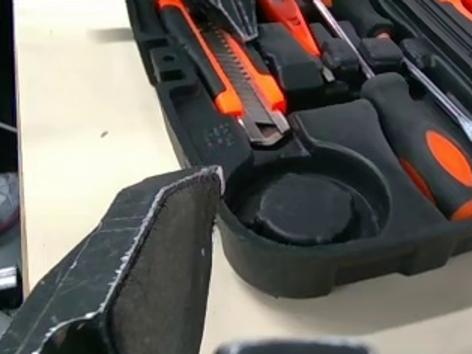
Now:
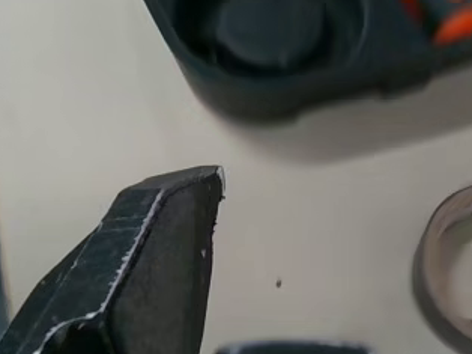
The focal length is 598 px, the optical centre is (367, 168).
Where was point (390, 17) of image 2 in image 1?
[411, 201]
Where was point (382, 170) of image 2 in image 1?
[412, 339]
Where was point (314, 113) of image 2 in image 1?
[345, 288]
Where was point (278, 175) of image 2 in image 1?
hidden
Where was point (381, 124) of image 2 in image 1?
[406, 297]
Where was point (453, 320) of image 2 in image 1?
out of view
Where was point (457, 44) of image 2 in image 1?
out of view
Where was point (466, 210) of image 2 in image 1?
out of view
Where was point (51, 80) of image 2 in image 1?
hidden
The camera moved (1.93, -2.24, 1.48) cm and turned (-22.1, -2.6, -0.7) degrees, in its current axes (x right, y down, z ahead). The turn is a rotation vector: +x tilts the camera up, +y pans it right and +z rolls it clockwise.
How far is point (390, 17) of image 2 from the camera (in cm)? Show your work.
Match in image 1: (411, 201)
Lens distortion: small
With the camera's turn undone = (411, 201) rotated by (22.1, 2.6, 0.7) degrees = (443, -37)
Disparity in y = -37 - 17 = -54 px
Pixels from centre = -37 - 168 = -205 px
Depth = (focal length × move down - pixels from centre × move ahead) / disparity = (598 × (-2.24) - (-205) × 1.48) / (-54) = (-1339.52 - (-303.4)) / (-54) = -1036.12 / (-54) = 19.2 cm
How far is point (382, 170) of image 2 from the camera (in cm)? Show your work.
Match in image 1: (412, 339)
Lens distortion: small
With the camera's turn undone = (412, 339) rotated by (22.1, 2.6, 0.7) degrees = (437, 105)
Disparity in y = 105 - 170 = -65 px
Pixels from centre = 105 - 168 = -63 px
Depth = (focal length × move down - pixels from centre × move ahead) / disparity = (598 × (-2.24) - (-63) × 1.48) / (-65) = (-1339.52 - (-93.24)) / (-65) = -1246.28 / (-65) = 19.2 cm
